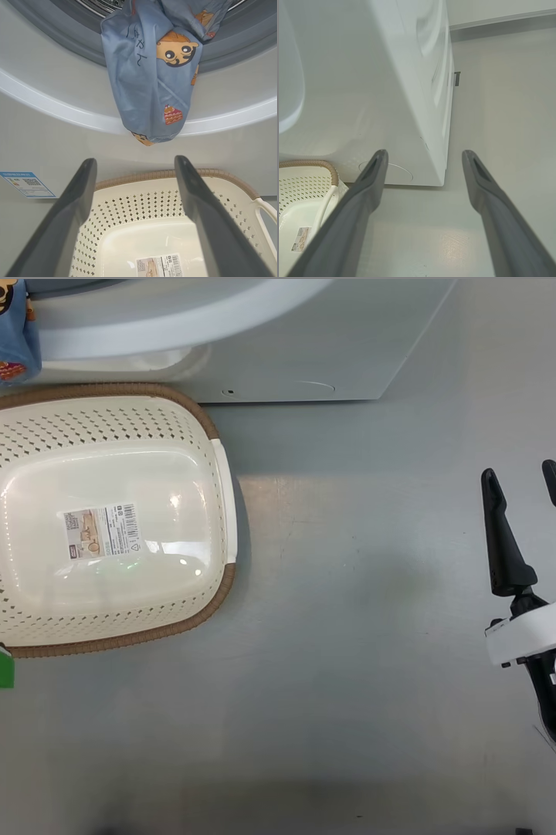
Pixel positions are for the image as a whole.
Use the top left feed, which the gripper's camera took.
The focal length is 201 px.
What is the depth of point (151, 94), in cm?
19.4
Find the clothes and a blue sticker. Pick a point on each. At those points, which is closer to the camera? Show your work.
Clothes: pixel (151, 77), depth ≈ 18.8 cm
Blue sticker: pixel (25, 183), depth ≈ 38.8 cm
Comparison: 18.8 < 38.8
Closer to the camera: clothes
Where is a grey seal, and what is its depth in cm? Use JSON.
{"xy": [63, 35], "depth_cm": 19.3}
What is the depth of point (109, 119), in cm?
25.5
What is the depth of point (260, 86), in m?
0.211
